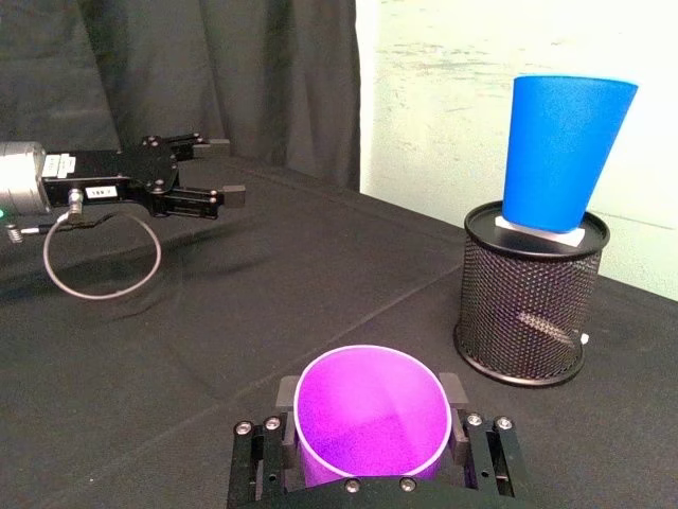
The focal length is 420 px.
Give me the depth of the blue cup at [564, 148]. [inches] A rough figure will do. 9in
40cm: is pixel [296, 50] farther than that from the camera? yes
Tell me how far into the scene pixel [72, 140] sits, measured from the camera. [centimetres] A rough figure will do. 69cm
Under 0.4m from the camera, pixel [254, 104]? no
